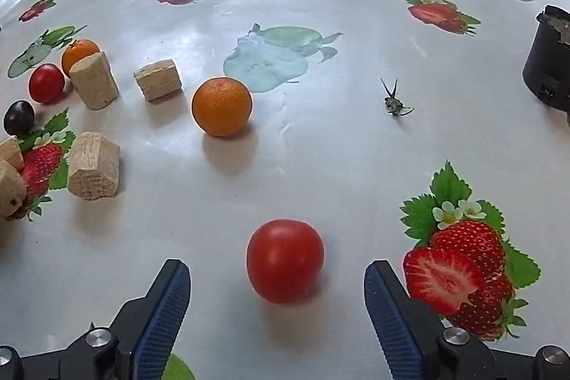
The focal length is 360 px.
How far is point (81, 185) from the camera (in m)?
0.176
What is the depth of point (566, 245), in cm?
14.6
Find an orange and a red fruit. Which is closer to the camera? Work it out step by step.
Orange: at (223, 99), depth ≈ 19.1 cm
Red fruit: at (443, 278), depth ≈ 14.6 cm
Compare the depths: 14.6 < 19.1
Closer to the camera: red fruit
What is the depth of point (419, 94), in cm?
22.2
